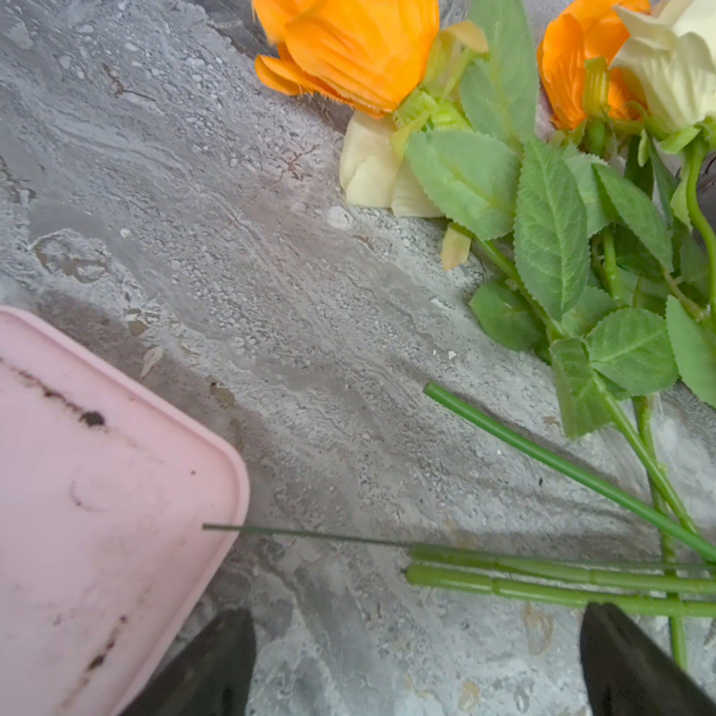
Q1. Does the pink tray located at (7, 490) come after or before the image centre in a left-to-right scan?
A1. before

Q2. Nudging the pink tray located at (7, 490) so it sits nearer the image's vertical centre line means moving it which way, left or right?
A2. right

